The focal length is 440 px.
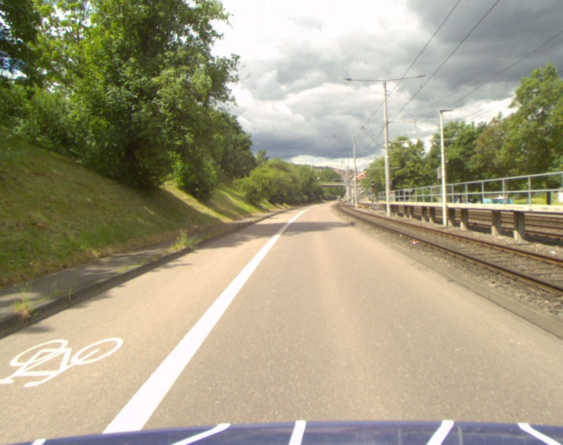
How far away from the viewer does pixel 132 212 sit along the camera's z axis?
1766cm

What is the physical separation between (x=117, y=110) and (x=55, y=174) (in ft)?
15.2

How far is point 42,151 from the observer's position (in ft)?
70.4

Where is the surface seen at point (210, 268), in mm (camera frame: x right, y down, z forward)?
(-1765, 1155, 11158)

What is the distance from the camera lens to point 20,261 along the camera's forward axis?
9166mm

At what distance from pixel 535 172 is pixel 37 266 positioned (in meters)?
34.0

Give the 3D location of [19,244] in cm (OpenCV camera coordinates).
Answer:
(-571, 46, 986)

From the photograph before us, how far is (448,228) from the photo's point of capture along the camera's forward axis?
19424mm

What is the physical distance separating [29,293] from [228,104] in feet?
53.4

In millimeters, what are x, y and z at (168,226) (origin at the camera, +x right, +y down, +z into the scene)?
(-4775, 130, 18980)

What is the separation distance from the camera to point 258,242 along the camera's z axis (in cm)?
1754

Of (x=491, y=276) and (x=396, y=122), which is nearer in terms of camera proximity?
(x=491, y=276)

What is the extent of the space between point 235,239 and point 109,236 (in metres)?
6.60

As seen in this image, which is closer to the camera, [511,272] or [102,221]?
[511,272]

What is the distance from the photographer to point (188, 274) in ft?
34.3

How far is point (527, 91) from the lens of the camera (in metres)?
30.8

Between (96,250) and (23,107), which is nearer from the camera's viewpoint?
(96,250)

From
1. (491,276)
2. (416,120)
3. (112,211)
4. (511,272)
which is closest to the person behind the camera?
(491,276)

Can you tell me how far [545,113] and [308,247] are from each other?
25.3 m

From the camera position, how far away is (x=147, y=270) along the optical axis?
10.4 metres

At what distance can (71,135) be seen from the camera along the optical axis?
24.7m

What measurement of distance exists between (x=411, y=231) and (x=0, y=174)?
16.2m

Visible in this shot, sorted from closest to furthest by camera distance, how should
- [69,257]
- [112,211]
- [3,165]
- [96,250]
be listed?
[69,257] < [96,250] < [3,165] < [112,211]
